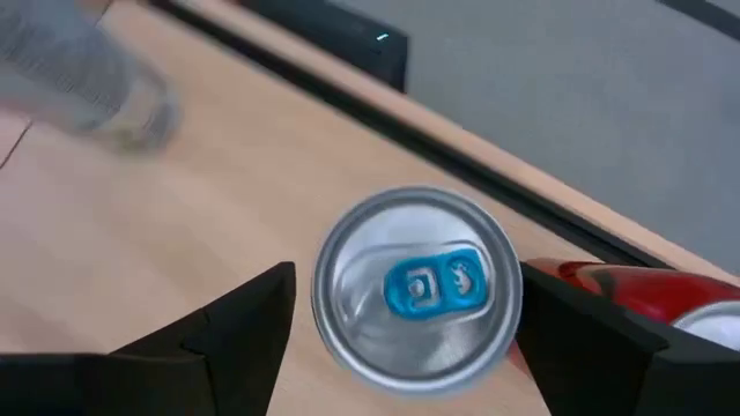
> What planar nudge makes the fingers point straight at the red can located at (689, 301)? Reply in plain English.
Move the gripper 8 cm to the right and 0 cm down.
